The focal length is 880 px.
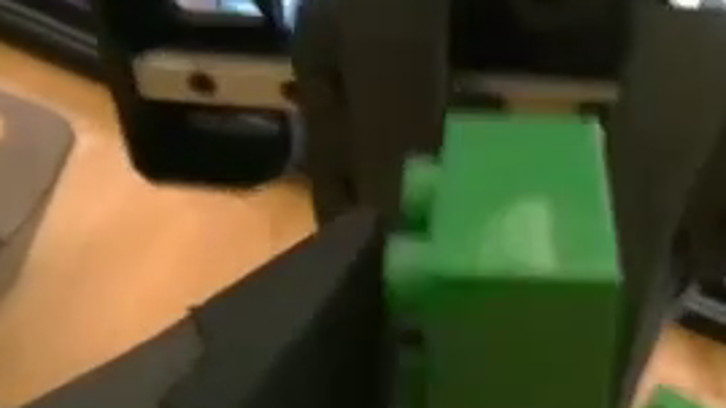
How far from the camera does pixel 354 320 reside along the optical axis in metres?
0.092

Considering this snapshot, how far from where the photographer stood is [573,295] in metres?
0.082

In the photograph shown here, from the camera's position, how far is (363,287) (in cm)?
9.5

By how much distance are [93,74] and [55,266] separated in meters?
0.190

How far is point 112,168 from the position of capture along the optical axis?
58.6 centimetres

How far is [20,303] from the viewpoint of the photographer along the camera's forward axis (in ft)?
1.584

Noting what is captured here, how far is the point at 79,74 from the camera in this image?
2.139 ft

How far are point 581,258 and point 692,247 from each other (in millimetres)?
99

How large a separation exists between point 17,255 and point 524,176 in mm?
410

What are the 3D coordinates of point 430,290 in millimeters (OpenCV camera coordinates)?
(7, 8, 82)

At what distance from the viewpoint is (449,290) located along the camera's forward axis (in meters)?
0.082

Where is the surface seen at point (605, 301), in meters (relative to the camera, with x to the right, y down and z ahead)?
(0.023, 0.009, 0.082)

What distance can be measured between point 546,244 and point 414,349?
0.054 feet

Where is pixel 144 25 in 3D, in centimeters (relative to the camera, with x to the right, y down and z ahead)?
(-4.7, -3.9, 19.7)

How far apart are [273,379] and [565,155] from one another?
0.043 metres

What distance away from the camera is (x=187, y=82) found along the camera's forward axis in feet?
0.660

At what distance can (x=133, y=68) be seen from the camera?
20.1cm

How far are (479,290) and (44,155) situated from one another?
1.376 ft

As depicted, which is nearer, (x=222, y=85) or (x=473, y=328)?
(x=473, y=328)
